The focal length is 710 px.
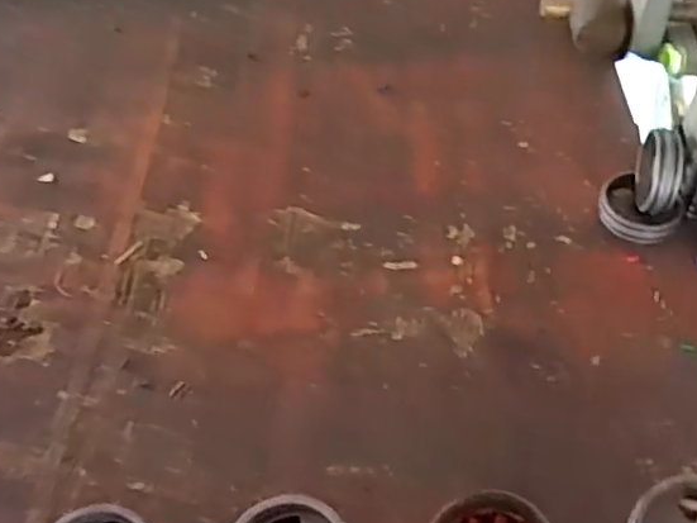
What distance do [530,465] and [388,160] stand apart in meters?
0.415

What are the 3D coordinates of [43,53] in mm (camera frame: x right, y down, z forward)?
(-472, -327, 1157)

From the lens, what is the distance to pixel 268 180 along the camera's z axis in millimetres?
919

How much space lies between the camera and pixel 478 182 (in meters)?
0.854

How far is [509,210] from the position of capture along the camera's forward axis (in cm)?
82.0

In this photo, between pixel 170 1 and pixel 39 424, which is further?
pixel 170 1

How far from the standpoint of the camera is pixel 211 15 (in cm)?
113.5

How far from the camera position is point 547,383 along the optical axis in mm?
692

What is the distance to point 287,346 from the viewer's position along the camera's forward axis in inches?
30.25

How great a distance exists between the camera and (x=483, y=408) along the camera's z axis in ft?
2.281

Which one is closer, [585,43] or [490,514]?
[490,514]

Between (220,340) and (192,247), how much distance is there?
0.147 meters

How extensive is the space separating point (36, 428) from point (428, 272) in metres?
0.428

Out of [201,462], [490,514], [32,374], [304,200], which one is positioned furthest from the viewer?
[304,200]

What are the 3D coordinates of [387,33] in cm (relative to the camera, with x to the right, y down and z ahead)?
(6.0, -33.9, 103.8)

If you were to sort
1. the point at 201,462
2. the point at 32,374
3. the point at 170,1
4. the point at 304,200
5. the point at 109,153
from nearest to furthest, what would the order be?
the point at 201,462, the point at 32,374, the point at 304,200, the point at 109,153, the point at 170,1

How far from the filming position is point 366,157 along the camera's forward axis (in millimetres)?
906

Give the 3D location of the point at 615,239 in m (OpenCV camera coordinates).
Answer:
(0.301, -0.024, 0.768)

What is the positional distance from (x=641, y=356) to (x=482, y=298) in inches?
6.83

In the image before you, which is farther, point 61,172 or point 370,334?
point 61,172

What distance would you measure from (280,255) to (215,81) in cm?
34.0

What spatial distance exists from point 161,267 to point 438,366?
1.156 ft

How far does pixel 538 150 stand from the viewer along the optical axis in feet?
2.844
